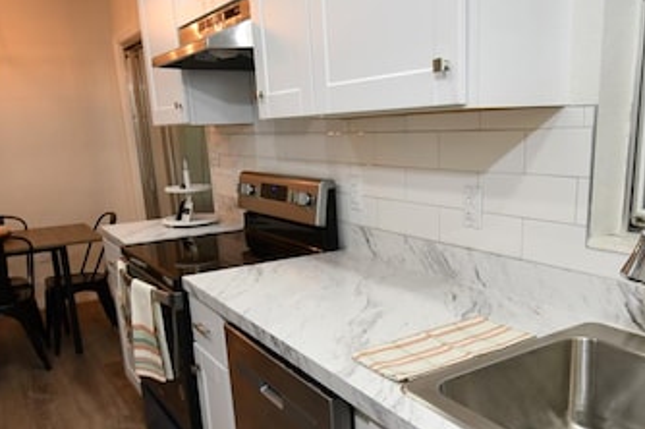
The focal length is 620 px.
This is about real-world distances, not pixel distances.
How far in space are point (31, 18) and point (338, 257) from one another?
382 centimetres

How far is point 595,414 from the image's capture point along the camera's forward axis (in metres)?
1.22

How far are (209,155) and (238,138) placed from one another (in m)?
0.46

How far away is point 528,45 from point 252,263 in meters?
1.22

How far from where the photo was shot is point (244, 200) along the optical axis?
2.72 metres

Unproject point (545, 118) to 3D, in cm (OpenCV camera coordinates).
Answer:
(51, -21, 143)

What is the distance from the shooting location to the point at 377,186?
6.77 feet

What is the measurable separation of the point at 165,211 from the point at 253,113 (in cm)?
216

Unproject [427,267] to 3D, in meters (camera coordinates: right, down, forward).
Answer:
(0.32, 0.16, 1.85)

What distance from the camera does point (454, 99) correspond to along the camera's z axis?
1.22 metres

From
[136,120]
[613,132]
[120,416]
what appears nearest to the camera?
[613,132]

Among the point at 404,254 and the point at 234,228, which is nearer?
the point at 404,254

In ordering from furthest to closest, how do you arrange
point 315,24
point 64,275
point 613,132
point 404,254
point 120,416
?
point 64,275
point 120,416
point 404,254
point 315,24
point 613,132

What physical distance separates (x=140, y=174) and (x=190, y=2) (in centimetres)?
271

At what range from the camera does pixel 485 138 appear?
1592 millimetres

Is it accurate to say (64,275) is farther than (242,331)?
Yes

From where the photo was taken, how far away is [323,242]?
226cm

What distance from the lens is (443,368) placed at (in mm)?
1142

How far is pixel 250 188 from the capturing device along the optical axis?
270cm

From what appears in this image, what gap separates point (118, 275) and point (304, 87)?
1.48m

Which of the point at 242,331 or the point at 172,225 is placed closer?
the point at 242,331

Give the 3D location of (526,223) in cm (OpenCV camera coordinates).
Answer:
(50, 2, 150)

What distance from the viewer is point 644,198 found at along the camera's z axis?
1367 mm
